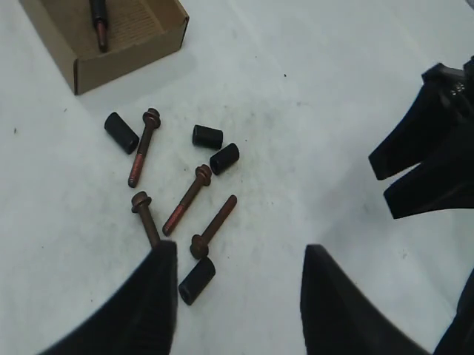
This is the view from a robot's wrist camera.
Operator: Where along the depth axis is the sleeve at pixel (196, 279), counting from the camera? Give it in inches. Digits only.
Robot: 11.0
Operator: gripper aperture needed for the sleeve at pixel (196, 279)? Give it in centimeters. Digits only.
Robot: 1.6
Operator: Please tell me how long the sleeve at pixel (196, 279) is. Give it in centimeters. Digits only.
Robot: 3.4
